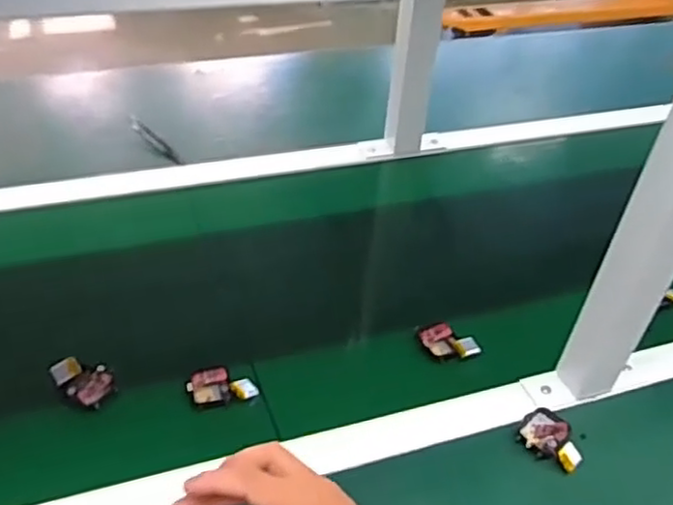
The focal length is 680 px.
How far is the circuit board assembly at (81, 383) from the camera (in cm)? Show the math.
Endpoints: (51, 379), (115, 379)
True size ≈ 5.7 cm
Apparent size = 115 - 51 = 64 px
Depth = focal length · true size / apparent size = 680 · 5.7 / 64 = 60.6 cm
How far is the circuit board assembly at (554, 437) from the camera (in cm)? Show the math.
Endpoints: (523, 418), (582, 459)
True size ≈ 6.4 cm
Apparent size = √((582 - 523)² + (459 - 418)²) = 72 px
Depth = focal length · true size / apparent size = 680 · 6.4 / 72 = 60.4 cm
